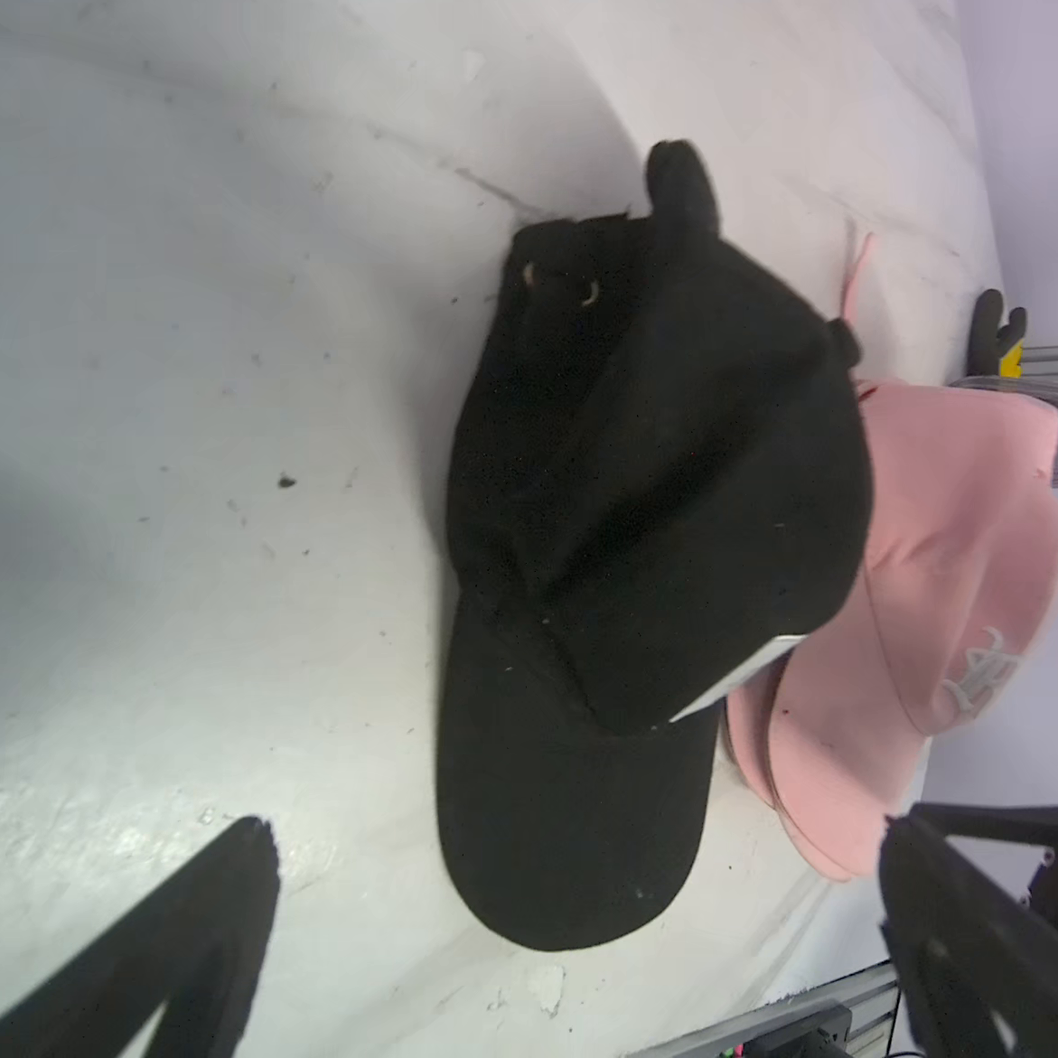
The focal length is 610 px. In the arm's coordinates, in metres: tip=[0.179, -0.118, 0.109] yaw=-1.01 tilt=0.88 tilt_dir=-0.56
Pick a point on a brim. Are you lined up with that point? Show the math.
Brim: pixel (571, 811)
Where the gripper would land, going straight down: (315, 681)
Gap right in the picture ≈ 0.087 m
Gap up in the picture ≈ -0.072 m
Picture right, in the arm's axes = (cos(yaw), sin(yaw)) = (cos(-1.01), sin(-1.01)) = (0.532, -0.847)
Picture up, in the arm's axes = (-sin(yaw), cos(yaw)) = (0.847, 0.532)
Move = gap right × picture right + gap up × picture up = 0.087 × (0.532, -0.847) + (-0.072) × (0.847, 0.532) = (-0.015, -0.112) m
Goal = tip + move = (0.179, -0.118) + (-0.015, -0.112) = (0.164, -0.230) m
Distance to move = √((-0.015)² + (-0.112)²) = 0.113 m
Lined up (within 0.02 m)? 0.113 ≥ 0.02, so no
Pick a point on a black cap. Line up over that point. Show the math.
Black cap: pixel (661, 468)
Where the gripper would land, going straight down: (315, 681)
Gap right in the picture ≈ 0.058 m
Gap up in the picture ≈ 0.052 m
Picture right, in the arm's axes = (cos(yaw), sin(yaw)) = (cos(-1.01), sin(-1.01)) = (0.532, -0.847)
Picture up, in the arm's axes = (-sin(yaw), cos(yaw)) = (0.847, 0.532)
Move = gap right × picture right + gap up × picture up = 0.058 × (0.532, -0.847) + 0.052 × (0.847, 0.532) = (0.075, -0.021) m
Goal = tip + move = (0.179, -0.118) + (0.075, -0.021) = (0.254, -0.139) m
Distance to move = √(0.075² + (-0.021)²) = 0.078 m
Lined up to begin with (within 0.02 m)? 0.078 ≥ 0.02, so no
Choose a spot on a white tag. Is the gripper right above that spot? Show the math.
White tag: pixel (775, 645)
Where the gripper would land, going straight down: (315, 681)
Gap right in the picture ≈ 0.101 m
Gap up in the picture ≈ 0.001 m
Picture right, in the arm's axes = (cos(yaw), sin(yaw)) = (cos(-1.01), sin(-1.01)) = (0.532, -0.847)
Picture up, in the arm's axes = (-sin(yaw), cos(yaw)) = (0.847, 0.532)
Move = gap right × picture right + gap up × picture up = 0.101 × (0.532, -0.847) + 0.001 × (0.847, 0.532) = (0.055, -0.085) m
Goal = tip + move = (0.179, -0.118) + (0.055, -0.085) = (0.234, -0.203) m
Distance to move = √(0.055² + (-0.085)²) = 0.101 m
Lined up (within 0.02 m)? 0.101 ≥ 0.02, so no
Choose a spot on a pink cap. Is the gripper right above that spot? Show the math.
Pink cap: pixel (908, 664)
Where the gripper would land, going straight down: (315, 681)
Gap right in the picture ≈ 0.254 m
Gap up in the picture ≈ -0.049 m (measured in the arm's xy plane; from this camera angle, the point appears above the landing spot)
Picture right, in the arm's axes = (cos(yaw), sin(yaw)) = (cos(-1.01), sin(-1.01)) = (0.532, -0.847)
Picture up, in the arm's axes = (-sin(yaw), cos(yaw)) = (0.847, 0.532)
Move = gap right × picture right + gap up × picture up = 0.254 × (0.532, -0.847) + (-0.049) × (0.847, 0.532) = (0.094, -0.241) m
Goal = tip + move = (0.179, -0.118) + (0.094, -0.241) = (0.273, -0.359) m
Distance to move = √(0.094² + (-0.241)²) = 0.259 m
Lined up (within 0.02 m)? 0.259 ≥ 0.02, so no
